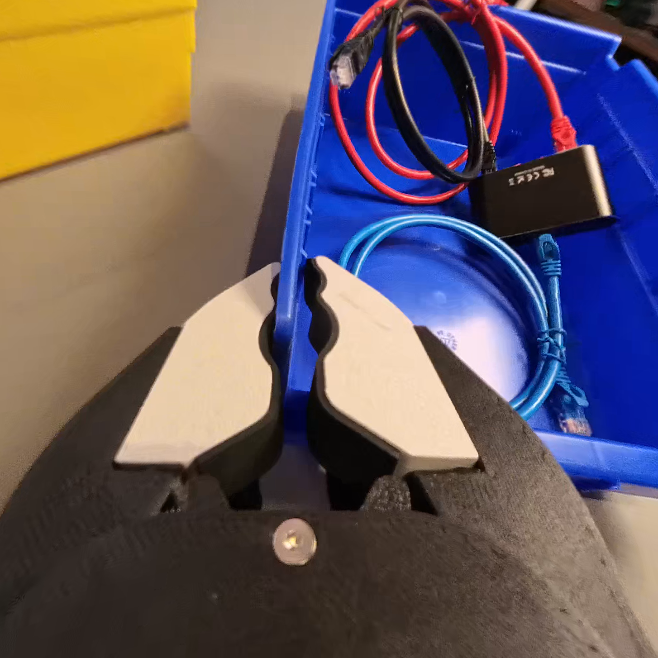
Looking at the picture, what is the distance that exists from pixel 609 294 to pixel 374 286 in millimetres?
138

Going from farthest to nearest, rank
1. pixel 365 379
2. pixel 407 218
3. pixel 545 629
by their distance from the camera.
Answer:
1. pixel 407 218
2. pixel 365 379
3. pixel 545 629

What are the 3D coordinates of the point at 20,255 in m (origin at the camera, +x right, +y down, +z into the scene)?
(-0.173, -0.042, 0.189)

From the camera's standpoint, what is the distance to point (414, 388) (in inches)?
3.19

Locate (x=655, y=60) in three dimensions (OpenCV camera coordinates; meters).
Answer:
(1.014, -0.843, 1.127)

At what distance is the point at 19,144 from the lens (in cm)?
19.1

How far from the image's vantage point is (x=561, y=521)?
6.2 centimetres

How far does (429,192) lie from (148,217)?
8.14 inches

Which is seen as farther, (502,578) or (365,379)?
(365,379)

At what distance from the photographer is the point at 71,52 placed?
17.2 centimetres

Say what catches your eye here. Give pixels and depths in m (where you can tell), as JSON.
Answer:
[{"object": "red cord", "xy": [498, 53]}, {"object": "bench", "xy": [56, 278], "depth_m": 0.188}, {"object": "coiled blue cord", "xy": [483, 240]}, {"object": "switch", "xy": [540, 192], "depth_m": 0.233}]

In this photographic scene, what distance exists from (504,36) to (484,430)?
11.02 inches

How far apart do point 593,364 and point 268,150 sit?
26.3 cm

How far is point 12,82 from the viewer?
165 mm

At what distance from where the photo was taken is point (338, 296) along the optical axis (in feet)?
0.350

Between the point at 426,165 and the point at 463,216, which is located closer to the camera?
the point at 426,165

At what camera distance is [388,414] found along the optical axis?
0.247 feet

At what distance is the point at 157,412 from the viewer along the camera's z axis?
73 millimetres
